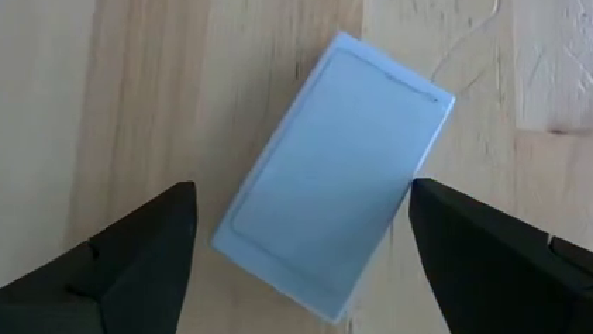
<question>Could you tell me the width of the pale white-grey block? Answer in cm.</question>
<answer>3.4 cm</answer>
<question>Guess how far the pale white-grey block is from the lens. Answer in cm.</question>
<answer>10.9 cm</answer>
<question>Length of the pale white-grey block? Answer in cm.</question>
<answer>6.2 cm</answer>
